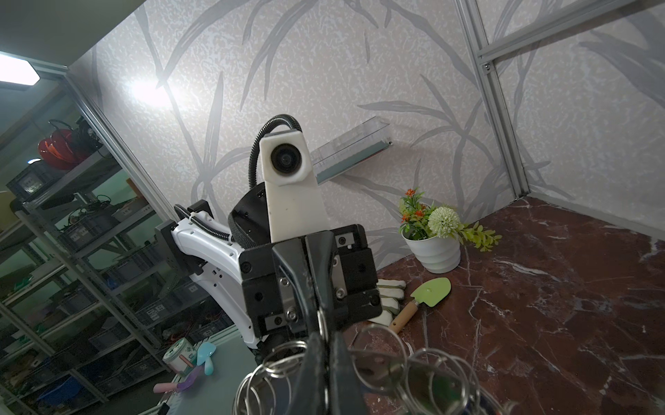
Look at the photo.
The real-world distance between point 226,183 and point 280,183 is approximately 67 centimeters.
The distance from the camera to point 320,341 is 8 centimeters.
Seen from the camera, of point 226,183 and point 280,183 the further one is point 226,183.
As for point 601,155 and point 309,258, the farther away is point 601,155.
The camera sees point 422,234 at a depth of 60 centimeters.
